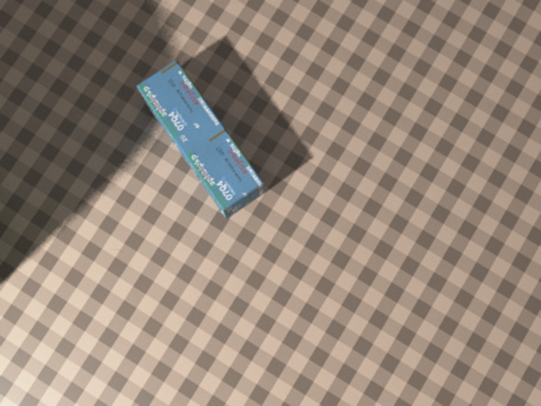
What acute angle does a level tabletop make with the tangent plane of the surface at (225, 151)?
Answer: ~0 deg
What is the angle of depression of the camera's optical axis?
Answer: ~80 deg
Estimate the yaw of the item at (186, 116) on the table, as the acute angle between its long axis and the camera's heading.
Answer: ~35 deg
